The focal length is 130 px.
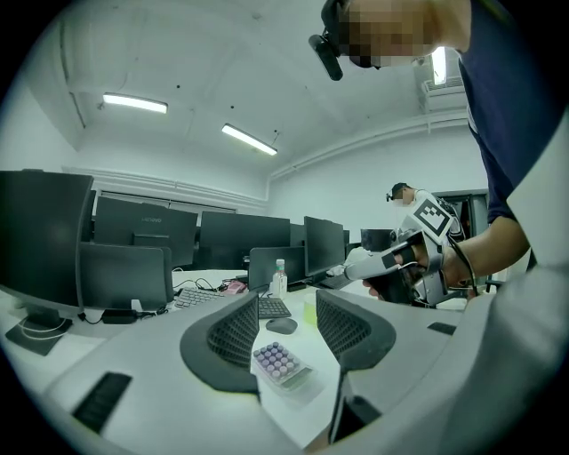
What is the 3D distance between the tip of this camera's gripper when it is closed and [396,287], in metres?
0.190

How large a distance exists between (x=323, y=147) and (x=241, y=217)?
9.552 feet

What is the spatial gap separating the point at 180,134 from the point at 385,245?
4.673 metres

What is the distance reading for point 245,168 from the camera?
350.6 cm

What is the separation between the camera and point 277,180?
12.954 ft

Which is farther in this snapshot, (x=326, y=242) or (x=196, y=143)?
(x=196, y=143)

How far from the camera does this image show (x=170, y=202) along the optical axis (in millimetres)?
2677

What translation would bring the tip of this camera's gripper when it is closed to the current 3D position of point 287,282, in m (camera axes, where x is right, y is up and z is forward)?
(0.001, -0.296, 0.684)

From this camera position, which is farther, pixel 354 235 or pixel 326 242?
pixel 354 235

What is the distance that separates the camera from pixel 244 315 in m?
0.077

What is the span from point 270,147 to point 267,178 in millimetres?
1506

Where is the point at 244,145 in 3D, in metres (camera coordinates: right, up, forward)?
(-1.071, 2.053, 3.034)

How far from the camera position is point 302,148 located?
3222 mm

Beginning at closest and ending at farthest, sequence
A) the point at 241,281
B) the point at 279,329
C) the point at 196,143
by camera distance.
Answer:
the point at 279,329 < the point at 241,281 < the point at 196,143

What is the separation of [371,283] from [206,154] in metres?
3.819

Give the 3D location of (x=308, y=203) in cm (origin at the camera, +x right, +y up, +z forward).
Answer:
(53.8, 54.2, 312.8)

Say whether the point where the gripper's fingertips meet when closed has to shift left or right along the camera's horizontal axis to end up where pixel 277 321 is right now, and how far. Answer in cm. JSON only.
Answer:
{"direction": "left", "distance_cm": 3.7}

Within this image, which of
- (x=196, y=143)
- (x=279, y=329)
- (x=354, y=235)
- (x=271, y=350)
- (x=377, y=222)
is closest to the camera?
(x=271, y=350)

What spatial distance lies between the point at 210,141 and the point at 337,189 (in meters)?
3.226

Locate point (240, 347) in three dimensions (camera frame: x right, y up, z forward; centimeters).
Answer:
(-3.0, -8.0, 6.8)

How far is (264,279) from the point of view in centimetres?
69.0

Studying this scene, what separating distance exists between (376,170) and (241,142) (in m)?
3.094

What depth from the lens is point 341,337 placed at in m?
0.061

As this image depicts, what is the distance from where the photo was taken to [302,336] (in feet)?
1.171

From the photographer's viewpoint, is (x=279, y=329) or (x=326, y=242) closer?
(x=279, y=329)

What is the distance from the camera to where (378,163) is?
6.988 ft

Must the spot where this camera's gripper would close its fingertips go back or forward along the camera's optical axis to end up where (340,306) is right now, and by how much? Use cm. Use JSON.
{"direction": "back", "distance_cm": 4.3}
